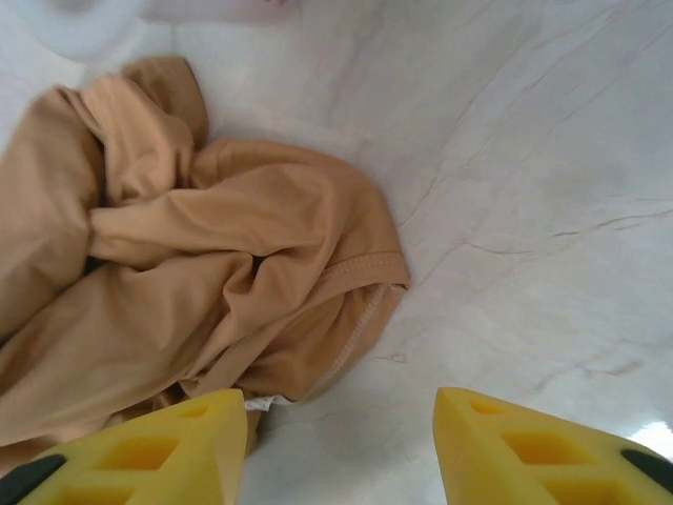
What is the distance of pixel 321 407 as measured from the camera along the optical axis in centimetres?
22.6

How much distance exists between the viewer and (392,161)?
0.189 meters

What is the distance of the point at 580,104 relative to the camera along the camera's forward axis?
0.151 meters

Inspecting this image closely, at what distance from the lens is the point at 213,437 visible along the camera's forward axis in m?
0.072

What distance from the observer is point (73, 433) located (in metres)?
0.212

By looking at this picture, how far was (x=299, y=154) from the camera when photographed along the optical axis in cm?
20.1

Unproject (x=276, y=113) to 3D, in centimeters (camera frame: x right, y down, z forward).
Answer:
(-2.9, -7.4, 21.8)

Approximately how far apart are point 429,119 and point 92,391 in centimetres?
19.8

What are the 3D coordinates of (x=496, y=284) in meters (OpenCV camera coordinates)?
(0.070, 0.013, 0.174)

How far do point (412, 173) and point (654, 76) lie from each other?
90 millimetres

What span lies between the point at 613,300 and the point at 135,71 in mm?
258

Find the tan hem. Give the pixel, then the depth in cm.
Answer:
(347,296), 19.9 cm

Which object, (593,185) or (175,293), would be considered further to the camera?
(175,293)

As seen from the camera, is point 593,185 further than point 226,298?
No

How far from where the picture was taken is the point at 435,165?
0.591ft

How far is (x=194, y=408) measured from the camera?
8.1 centimetres

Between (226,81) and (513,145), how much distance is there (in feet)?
0.517

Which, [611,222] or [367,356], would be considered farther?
[367,356]
